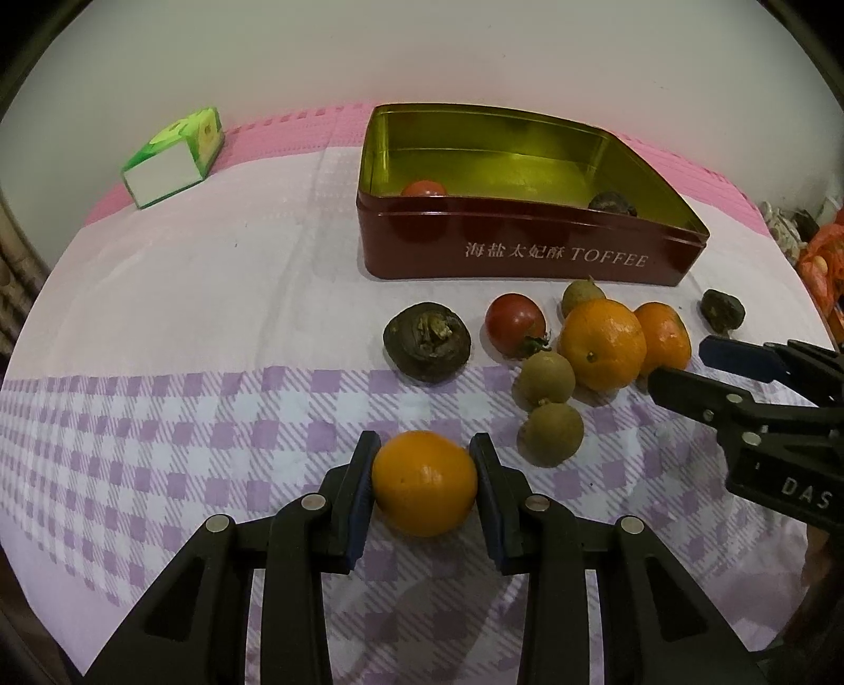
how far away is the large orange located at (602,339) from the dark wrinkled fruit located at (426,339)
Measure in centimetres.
about 7.3 centimetres
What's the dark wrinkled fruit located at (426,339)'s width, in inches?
about 1.3 inches
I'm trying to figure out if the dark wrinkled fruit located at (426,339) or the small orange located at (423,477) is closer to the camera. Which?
the small orange
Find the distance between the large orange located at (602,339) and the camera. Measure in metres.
about 0.118 metres
